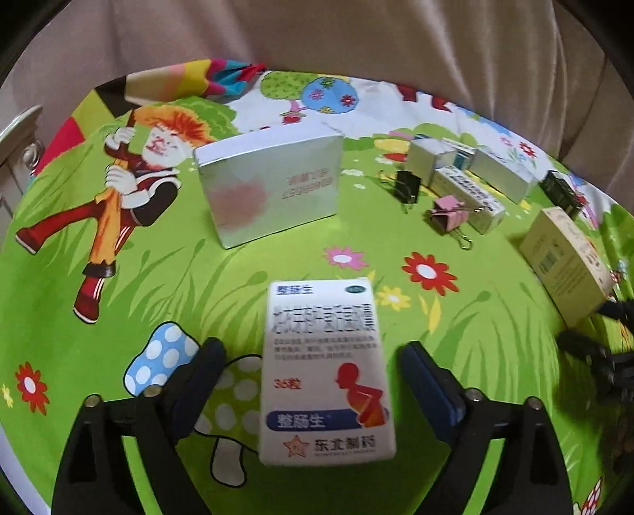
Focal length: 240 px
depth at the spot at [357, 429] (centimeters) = 8
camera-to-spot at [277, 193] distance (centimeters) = 14
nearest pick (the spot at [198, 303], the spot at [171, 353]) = spot at [171, 353]
